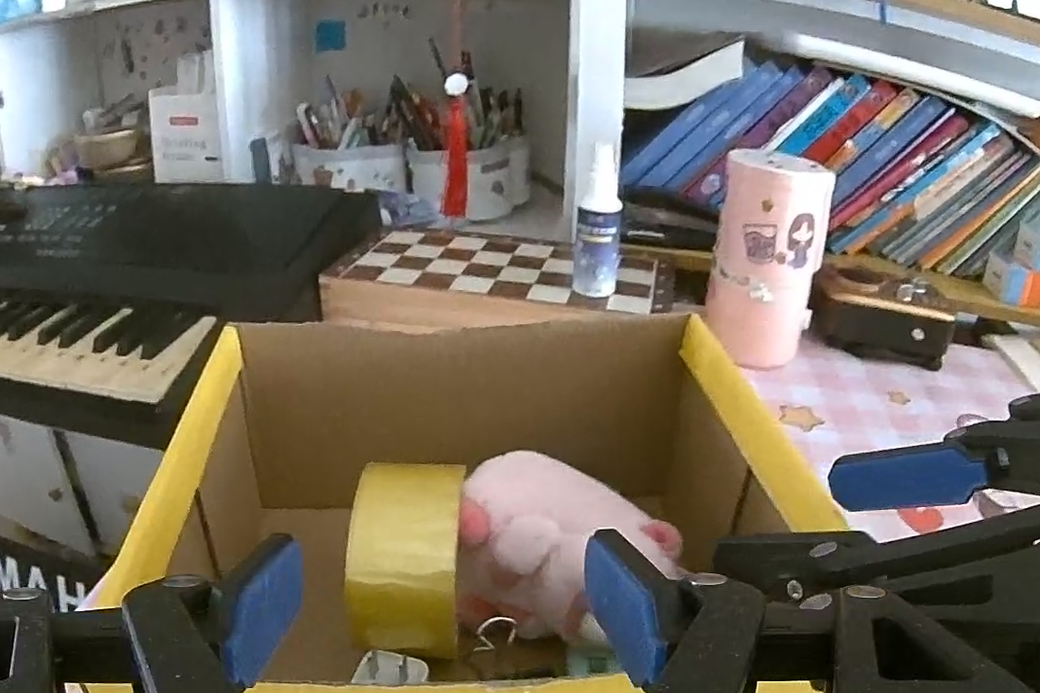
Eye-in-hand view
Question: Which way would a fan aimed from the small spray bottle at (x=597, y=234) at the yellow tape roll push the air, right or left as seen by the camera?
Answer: Left

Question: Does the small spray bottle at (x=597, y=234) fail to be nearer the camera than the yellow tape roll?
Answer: Yes

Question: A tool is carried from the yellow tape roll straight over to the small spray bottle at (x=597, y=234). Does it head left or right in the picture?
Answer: Right

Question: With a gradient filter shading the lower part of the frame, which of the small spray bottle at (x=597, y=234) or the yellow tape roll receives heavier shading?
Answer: The yellow tape roll

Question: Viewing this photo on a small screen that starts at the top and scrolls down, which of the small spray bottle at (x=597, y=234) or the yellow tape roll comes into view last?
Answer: The yellow tape roll

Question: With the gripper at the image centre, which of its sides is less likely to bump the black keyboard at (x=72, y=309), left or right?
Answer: Right

